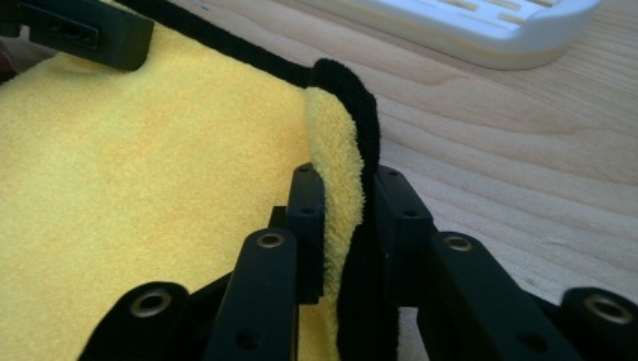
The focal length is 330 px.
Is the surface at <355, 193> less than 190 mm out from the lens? yes
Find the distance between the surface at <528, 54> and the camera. about 133 mm
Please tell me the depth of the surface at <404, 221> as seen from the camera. about 70 mm
